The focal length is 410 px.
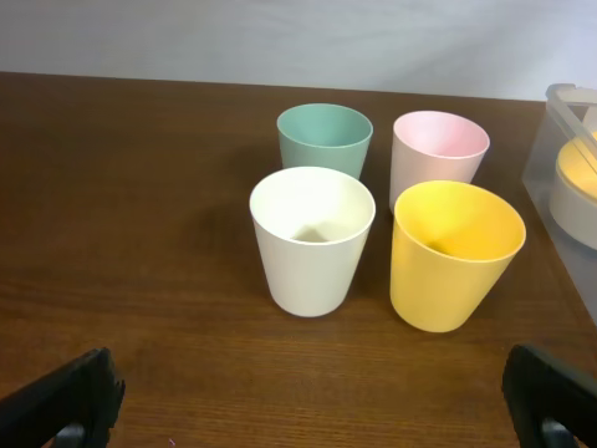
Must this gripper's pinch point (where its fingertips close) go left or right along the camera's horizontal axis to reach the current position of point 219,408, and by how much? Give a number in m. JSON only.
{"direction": "left", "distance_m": 0.050}

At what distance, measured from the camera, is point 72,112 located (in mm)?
527

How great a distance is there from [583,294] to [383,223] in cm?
16.7

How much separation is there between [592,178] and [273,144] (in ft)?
1.029

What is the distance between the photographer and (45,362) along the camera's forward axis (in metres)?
0.261

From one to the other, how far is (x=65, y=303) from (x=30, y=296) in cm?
2.9

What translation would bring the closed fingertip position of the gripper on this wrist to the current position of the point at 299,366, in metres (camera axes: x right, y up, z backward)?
(-0.003, -0.058, -0.165)

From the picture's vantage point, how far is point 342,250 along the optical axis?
0.769 ft

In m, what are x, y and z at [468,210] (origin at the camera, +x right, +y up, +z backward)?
(0.117, 0.009, -0.272)

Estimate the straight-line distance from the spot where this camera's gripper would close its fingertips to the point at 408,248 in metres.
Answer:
0.155

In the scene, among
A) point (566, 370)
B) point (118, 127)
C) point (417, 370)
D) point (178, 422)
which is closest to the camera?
point (566, 370)

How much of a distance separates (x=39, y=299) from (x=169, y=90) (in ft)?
1.242

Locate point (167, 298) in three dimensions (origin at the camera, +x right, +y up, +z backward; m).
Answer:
(-0.096, -0.055, -0.302)

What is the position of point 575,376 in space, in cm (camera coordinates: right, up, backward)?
(5.2, -2.8, -7.2)

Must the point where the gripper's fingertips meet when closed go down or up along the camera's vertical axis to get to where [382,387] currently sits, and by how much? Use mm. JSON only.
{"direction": "down", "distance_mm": 68}

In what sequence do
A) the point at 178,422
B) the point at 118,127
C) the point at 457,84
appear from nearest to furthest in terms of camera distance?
the point at 178,422 < the point at 118,127 < the point at 457,84

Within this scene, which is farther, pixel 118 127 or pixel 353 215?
pixel 118 127

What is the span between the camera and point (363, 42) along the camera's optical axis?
554 millimetres

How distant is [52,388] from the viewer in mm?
75

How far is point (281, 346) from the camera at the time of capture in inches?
10.67

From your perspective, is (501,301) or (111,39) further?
(111,39)

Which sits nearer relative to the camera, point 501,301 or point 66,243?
point 501,301

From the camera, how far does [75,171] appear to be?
42.8 centimetres

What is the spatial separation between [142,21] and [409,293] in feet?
1.755

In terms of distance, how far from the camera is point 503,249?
246mm

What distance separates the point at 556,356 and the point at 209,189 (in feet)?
1.058

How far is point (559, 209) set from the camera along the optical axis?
0.339 metres
